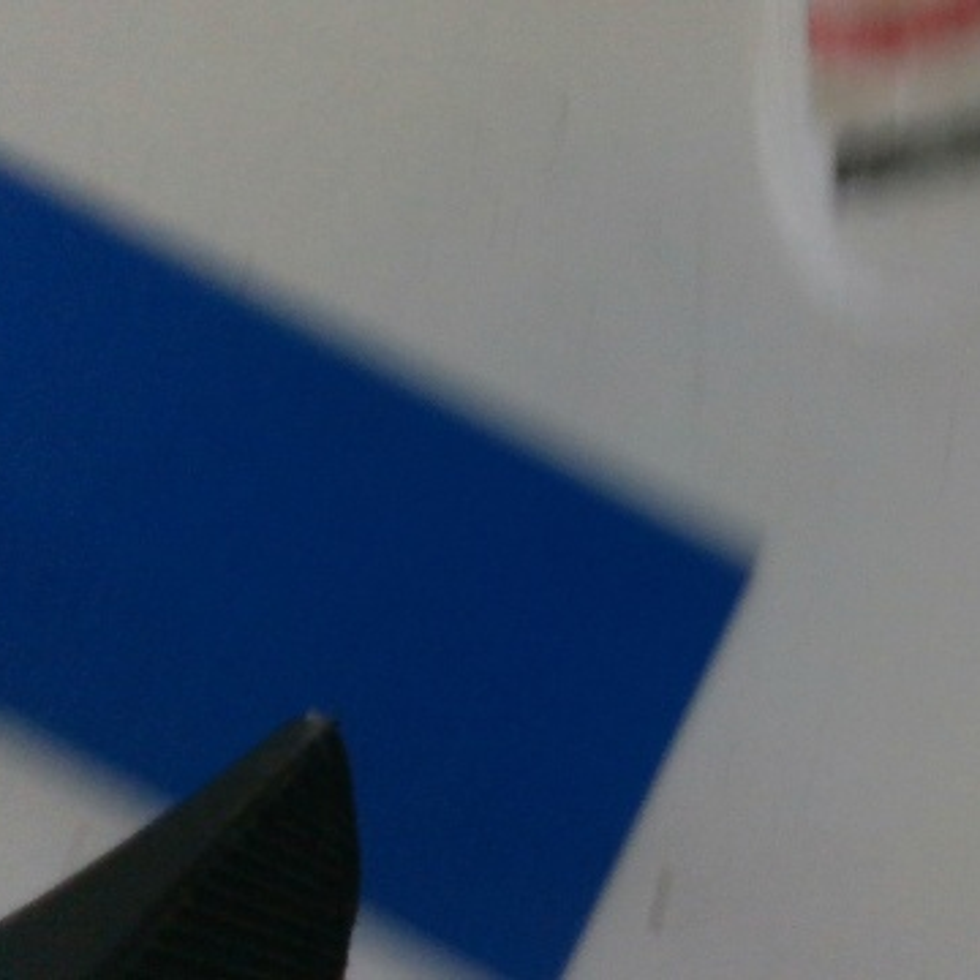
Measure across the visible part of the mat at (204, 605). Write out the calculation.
Physical span ≈ 9.7 cm
Endpoints: (117, 770), (339, 351)
Apparent span = √((339 - 117)² + (770 - 351)²) = 474 px
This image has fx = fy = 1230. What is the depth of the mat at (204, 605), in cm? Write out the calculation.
Distance from the camera = focal length · physical span / apparent span = 1230 · 9.7 / 474 = 25.2 cm
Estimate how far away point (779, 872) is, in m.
0.254
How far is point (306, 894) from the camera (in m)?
0.105
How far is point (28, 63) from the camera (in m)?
0.260
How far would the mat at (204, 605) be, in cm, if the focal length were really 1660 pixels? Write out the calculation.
Distance from the camera = focal length · physical span / apparent span = 1660 · 9.7 / 474 = 34.0 cm
